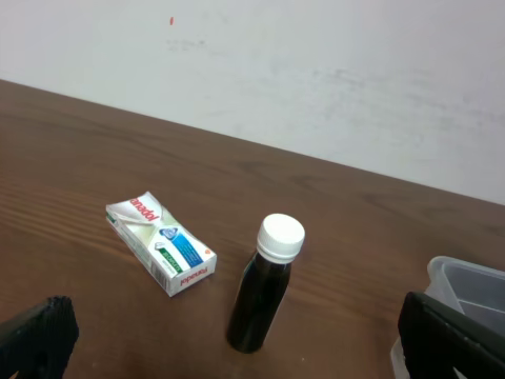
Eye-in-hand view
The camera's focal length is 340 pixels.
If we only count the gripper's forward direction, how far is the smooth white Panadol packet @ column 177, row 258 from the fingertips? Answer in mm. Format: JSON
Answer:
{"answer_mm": 168}
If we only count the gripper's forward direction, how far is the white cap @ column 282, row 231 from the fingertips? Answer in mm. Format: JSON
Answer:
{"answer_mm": 117}
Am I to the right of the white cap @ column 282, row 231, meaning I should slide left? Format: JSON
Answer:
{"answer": false}
